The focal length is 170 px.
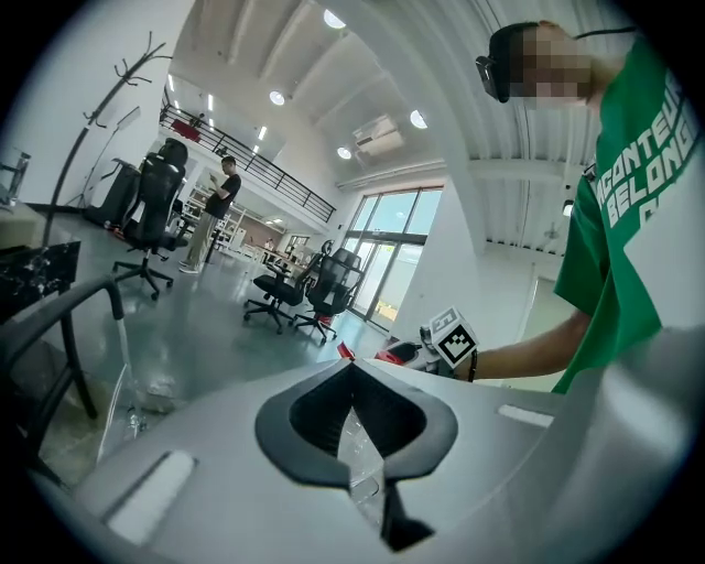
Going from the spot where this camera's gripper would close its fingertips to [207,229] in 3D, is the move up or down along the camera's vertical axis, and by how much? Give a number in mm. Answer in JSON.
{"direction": "up", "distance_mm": 704}

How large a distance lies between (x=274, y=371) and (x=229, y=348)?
37.2 centimetres

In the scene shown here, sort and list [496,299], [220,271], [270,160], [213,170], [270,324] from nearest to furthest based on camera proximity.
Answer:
[270,324], [496,299], [220,271], [213,170], [270,160]

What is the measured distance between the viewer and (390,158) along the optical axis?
4.787 metres

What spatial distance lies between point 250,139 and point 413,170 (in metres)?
5.771

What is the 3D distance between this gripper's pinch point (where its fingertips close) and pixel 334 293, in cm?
181.0

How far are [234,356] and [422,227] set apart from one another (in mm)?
4617

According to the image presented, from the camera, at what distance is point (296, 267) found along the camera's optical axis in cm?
242.2

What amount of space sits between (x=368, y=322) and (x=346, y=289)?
2703 millimetres

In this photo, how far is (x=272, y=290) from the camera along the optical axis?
1626mm

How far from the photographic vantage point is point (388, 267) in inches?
179.78

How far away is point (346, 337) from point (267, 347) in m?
1.424

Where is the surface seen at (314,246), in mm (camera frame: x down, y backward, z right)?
(-1423, -7156, -1612)

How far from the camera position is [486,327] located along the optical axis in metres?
2.353

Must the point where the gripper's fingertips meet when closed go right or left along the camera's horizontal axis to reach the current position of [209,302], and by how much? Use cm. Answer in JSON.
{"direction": "left", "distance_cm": 149.0}

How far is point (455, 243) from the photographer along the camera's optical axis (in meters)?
3.165

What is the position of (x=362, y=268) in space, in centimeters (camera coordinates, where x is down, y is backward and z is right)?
(-32.6, -522.3, 36.9)

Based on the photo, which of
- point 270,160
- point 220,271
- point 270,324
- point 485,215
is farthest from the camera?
point 270,160

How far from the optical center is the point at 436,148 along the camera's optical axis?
3.582 metres

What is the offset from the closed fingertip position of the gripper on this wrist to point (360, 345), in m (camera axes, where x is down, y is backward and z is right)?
(0.958, -2.304, 0.136)

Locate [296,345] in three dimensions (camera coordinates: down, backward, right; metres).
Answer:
(0.676, -1.576, -0.549)

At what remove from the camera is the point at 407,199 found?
4844 millimetres

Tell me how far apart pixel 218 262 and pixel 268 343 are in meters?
3.077

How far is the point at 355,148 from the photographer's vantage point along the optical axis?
4.925 metres

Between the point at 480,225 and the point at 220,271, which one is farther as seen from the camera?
the point at 220,271

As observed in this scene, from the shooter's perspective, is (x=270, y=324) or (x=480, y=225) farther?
(x=480, y=225)
